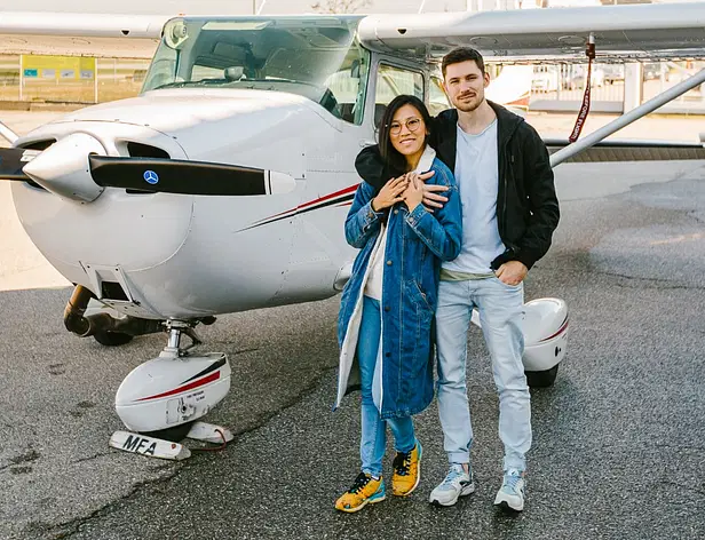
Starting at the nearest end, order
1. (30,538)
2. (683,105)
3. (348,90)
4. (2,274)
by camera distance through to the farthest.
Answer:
(30,538)
(348,90)
(2,274)
(683,105)

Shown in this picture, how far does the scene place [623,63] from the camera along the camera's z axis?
739 centimetres

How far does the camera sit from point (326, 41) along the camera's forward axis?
5273 millimetres

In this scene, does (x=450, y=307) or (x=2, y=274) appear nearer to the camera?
(x=450, y=307)

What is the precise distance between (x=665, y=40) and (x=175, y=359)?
379 centimetres

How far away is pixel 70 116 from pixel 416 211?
1.71 m

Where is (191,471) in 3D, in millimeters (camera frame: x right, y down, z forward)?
(-702, 881, 4008)

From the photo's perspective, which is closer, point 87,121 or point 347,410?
point 87,121

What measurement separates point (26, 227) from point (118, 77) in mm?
27487

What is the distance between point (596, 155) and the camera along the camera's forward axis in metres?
9.10

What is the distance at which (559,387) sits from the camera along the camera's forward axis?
17.0 feet

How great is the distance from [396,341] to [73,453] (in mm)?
1750

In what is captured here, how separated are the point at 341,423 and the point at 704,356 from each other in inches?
99.9

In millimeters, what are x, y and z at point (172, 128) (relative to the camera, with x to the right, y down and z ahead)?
(-760, -596, 3875)

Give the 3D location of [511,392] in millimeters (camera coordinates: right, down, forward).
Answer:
(606, 470, 3510)

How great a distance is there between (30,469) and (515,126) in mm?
2537

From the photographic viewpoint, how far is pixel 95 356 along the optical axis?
5.86 m

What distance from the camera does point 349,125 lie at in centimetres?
511

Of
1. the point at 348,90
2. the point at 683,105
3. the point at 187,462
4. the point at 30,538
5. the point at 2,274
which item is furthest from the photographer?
the point at 683,105

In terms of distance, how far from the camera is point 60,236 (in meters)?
3.93

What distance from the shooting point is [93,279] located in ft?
13.1

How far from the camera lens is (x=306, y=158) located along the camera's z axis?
15.2 feet
